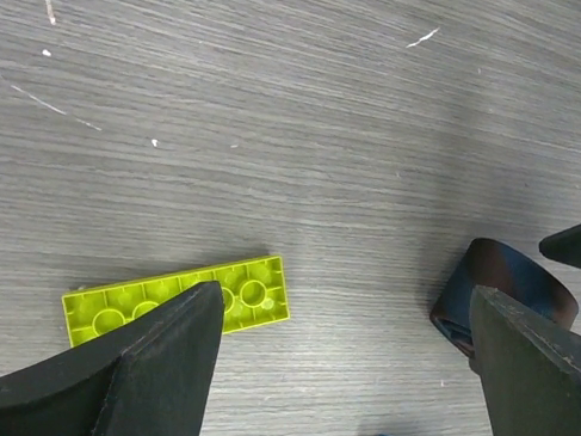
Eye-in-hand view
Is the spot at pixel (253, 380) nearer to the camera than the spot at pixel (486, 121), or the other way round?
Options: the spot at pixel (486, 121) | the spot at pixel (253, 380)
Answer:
the spot at pixel (253, 380)
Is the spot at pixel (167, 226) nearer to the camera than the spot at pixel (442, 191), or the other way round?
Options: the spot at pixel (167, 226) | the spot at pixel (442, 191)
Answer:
the spot at pixel (167, 226)
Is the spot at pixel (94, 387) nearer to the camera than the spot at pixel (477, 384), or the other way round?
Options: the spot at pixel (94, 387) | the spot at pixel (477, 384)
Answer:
the spot at pixel (94, 387)
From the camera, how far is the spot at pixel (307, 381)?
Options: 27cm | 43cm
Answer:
27cm
